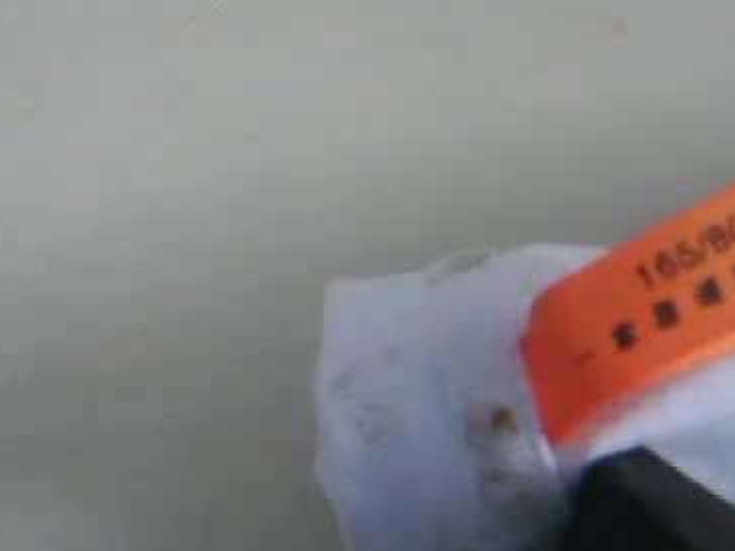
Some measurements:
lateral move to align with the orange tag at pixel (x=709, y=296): 4.2 cm to the right.
